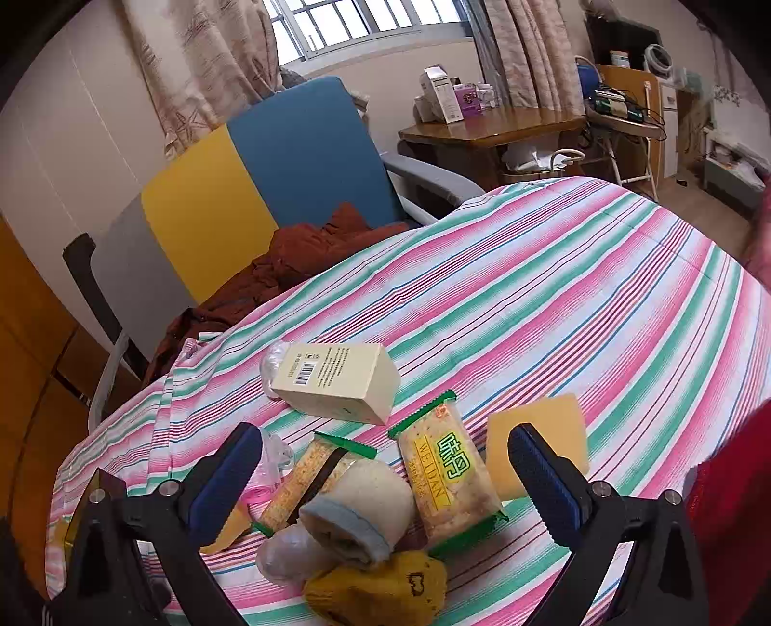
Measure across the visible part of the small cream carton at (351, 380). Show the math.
Real span ≈ 10.7 cm
Endpoints: (278, 371), (398, 386)
Span in pixels = √((398 - 278)² + (386 - 371)²) = 121 px
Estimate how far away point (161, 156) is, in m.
0.714
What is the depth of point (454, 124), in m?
0.816
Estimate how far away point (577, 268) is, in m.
0.274
